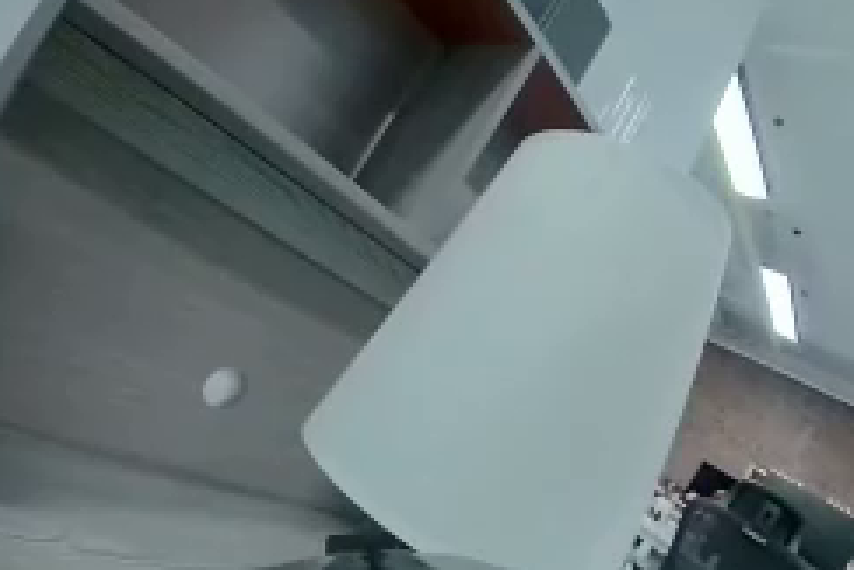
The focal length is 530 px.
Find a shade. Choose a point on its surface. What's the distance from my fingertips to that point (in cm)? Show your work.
Where the fingertips would meet: at (409, 549), depth ≈ 11.0 cm
Shade: at (502, 424), depth ≈ 17.6 cm
Forward = object depth − fingertip depth = 17.6 − 11.0 = 6.6 cm
Right of the fingertips ≈ 3.6 cm
Down from the fingertips ≈ -1.3 cm
Total distance = √(forward² + right² + down²) = √(6.6² + 3.6² + (-1.3)²) = 7.6 cm
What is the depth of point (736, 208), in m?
3.271
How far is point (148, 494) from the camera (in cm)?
46.2
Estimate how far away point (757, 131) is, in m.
1.982
